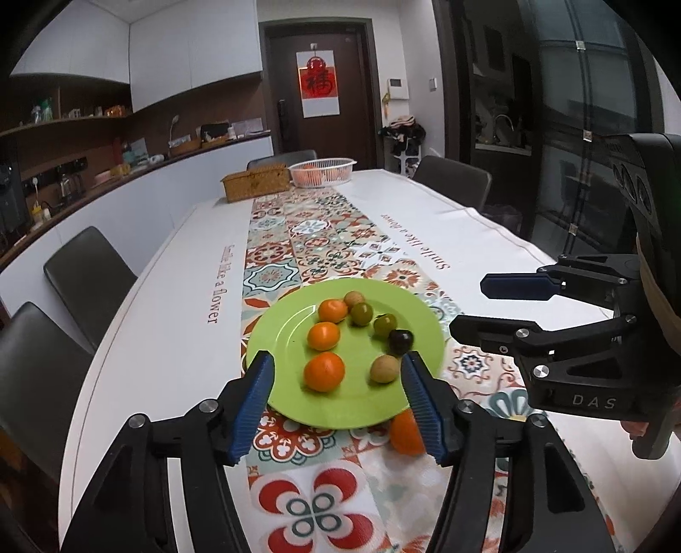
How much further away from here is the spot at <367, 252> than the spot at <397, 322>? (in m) About 0.163 m further away.
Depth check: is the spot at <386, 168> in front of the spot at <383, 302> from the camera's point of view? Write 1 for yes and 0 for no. 0
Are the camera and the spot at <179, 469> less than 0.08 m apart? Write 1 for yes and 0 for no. 0
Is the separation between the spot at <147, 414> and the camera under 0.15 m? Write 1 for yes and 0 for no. 0
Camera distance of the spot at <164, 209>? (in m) Roughly 1.494 m.
